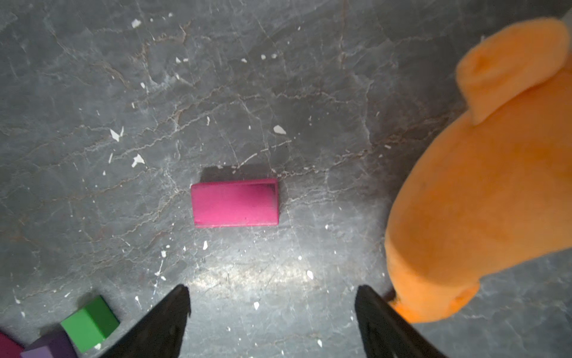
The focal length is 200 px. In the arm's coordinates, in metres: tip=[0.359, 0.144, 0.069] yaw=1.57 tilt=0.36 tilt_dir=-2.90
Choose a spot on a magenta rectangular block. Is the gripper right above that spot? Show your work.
Magenta rectangular block: pixel (227, 203)
Going straight down, the gripper lands at: (285, 240)
Gap right in the picture ≈ -0.039 m
Gap up in the picture ≈ 0.030 m
Picture right, in the arm's axes = (cos(yaw), sin(yaw)) = (cos(1.57), sin(1.57)) = (0.001, 1.000)
Picture up, in the arm's axes = (-sin(yaw), cos(yaw)) = (-1.000, 0.001)
Move = gap right × picture right + gap up × picture up = -0.039 × (0.001, 1.000) + 0.030 × (-1.000, 0.001) = (-0.030, -0.039) m
Goal = tip + move = (0.359, 0.144) + (-0.030, -0.039) = (0.329, 0.105) m
Length of the move = √((-0.030)² + (-0.039)²) = 0.049 m
Lined up (within 0.02 m)? 0.049 ≥ 0.02, so no
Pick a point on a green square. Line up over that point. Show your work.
Green square: pixel (92, 323)
Going straight down, the gripper lands at: (285, 240)
Gap right in the picture ≈ -0.157 m
Gap up in the picture ≈ -0.068 m
Picture right, in the arm's axes = (cos(yaw), sin(yaw)) = (cos(1.57), sin(1.57)) = (0.001, 1.000)
Picture up, in the arm's axes = (-sin(yaw), cos(yaw)) = (-1.000, 0.001)
Move = gap right × picture right + gap up × picture up = -0.157 × (0.001, 1.000) + (-0.068) × (-1.000, 0.001) = (0.068, -0.157) m
Goal = tip + move = (0.359, 0.144) + (0.068, -0.157) = (0.427, -0.013) m
Length of the move = √(0.068² + (-0.157)²) = 0.171 m
Lined up to begin with (within 0.02 m)? 0.171 ≥ 0.02, so no
